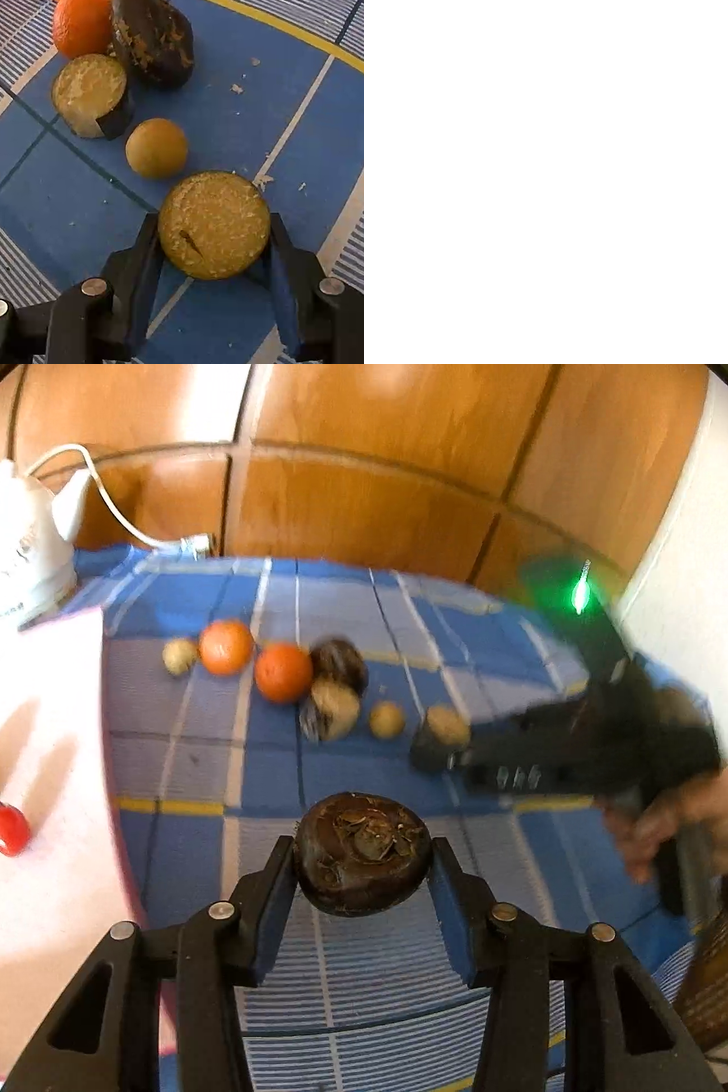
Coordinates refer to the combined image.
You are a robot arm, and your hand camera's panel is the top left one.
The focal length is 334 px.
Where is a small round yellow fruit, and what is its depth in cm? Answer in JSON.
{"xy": [156, 156], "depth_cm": 12.1}
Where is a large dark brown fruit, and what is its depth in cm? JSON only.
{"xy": [154, 38], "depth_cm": 12.2}
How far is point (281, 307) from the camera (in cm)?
8.1
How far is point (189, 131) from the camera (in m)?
0.142
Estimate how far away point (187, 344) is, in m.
0.104
